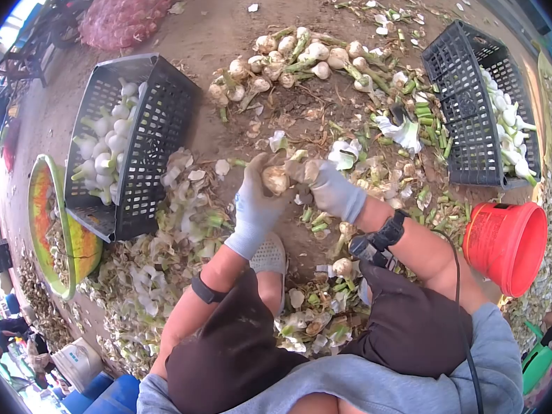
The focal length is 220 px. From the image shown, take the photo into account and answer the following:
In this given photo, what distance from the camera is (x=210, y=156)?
1.854 feet

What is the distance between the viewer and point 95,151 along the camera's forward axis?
1.406ft

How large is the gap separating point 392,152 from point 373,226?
30.3 cm

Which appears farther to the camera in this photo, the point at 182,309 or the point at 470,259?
the point at 470,259

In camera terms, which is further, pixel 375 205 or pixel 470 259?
pixel 470 259

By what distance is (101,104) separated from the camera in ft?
1.432

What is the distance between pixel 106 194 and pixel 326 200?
0.600 metres

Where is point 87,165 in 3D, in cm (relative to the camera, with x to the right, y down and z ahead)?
(-52.6, -11.2, 42.2)

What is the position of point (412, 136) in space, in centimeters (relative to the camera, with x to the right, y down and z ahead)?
(36.2, -18.5, 46.7)

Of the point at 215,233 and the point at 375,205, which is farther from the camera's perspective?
the point at 215,233

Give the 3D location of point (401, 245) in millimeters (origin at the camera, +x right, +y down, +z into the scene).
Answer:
(198, 63, 298)

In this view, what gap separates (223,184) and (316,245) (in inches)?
11.71

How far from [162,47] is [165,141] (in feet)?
1.381

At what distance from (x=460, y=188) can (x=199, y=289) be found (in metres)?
0.766

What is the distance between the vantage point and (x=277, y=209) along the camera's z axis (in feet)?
1.097

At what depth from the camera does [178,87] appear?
17.85 inches

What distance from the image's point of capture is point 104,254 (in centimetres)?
64.2

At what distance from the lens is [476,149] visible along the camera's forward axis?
0.357 metres

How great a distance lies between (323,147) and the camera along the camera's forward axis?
1.701 ft

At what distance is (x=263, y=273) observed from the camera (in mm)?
530

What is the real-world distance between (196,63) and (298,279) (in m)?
0.733
